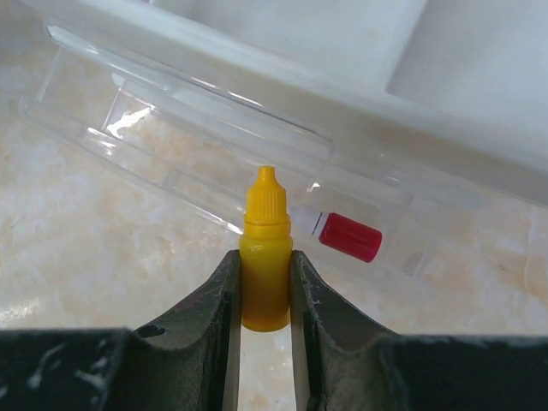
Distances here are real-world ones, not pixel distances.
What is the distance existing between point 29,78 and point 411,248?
36.9 centimetres

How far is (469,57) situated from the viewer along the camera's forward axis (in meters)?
0.104

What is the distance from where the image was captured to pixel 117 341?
3.3 centimetres

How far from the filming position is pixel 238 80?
10.3 cm

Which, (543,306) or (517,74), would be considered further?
(543,306)

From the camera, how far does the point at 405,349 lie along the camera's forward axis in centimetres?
3.2

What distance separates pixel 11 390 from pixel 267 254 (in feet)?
0.338

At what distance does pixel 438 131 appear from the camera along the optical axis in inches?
3.46

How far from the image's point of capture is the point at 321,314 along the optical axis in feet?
0.274

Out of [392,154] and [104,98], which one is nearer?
[392,154]

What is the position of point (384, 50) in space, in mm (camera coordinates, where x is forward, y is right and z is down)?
(106, 32, -45)

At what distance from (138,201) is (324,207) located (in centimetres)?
16.2

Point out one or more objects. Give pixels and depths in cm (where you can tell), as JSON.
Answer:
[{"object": "open clear drawer", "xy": [198, 171]}, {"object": "small yellow dropper bottle", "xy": [265, 253], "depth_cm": 13.1}]

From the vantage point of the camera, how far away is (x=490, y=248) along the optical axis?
0.301m

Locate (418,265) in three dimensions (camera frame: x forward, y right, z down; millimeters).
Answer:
(305, 120, 50)

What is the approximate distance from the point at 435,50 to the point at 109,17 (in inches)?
3.40

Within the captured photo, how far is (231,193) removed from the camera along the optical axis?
0.318 m

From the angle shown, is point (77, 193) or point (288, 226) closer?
point (288, 226)
